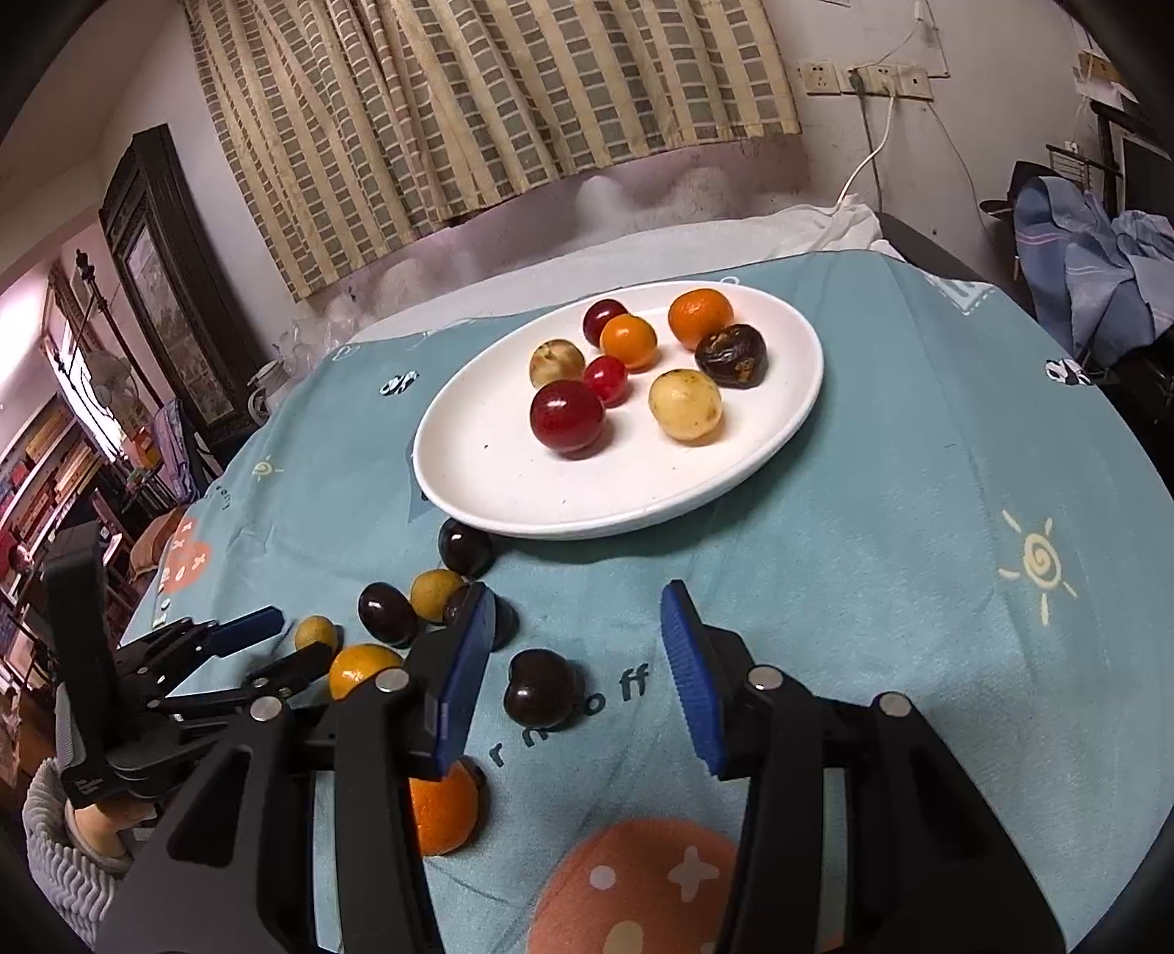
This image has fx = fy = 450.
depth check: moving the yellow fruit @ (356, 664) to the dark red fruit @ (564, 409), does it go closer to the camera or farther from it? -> farther
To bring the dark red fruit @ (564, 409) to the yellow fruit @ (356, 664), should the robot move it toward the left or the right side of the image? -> left
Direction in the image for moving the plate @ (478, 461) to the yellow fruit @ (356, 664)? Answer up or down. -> down
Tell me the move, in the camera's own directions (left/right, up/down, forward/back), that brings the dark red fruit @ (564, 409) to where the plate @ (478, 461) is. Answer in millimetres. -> left by 57; down by 26; forward by 45
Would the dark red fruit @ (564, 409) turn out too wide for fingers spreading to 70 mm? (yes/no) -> No.
